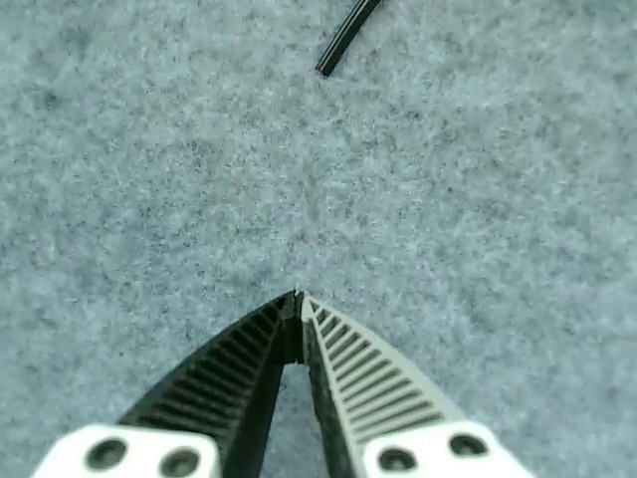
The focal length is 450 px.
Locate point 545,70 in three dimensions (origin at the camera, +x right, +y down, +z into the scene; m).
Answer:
(0.080, -0.056, 0.154)

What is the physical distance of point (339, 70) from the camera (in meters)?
0.159

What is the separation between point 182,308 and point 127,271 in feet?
0.078

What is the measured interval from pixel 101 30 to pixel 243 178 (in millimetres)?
75

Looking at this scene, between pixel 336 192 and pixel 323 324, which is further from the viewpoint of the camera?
pixel 336 192

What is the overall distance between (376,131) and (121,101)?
0.092 metres

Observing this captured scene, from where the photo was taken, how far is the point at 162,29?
0.163 meters

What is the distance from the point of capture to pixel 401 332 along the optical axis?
0.156 m

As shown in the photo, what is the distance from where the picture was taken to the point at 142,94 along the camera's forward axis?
163mm

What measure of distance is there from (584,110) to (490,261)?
0.060 meters

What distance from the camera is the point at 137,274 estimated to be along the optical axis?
16.1 cm

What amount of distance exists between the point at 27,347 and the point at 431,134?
0.534 ft

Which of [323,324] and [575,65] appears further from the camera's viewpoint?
[575,65]

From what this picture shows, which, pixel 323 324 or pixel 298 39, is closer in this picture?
pixel 323 324

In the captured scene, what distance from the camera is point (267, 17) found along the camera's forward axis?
160 mm

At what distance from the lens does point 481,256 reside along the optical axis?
6.09 inches

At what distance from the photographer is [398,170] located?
0.157 metres

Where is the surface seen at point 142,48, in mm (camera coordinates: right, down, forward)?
(-60, -67, 163)

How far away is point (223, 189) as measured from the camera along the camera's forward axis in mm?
160

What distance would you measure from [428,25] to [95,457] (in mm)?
156

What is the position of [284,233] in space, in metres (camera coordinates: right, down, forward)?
(-0.009, 0.000, 0.159)
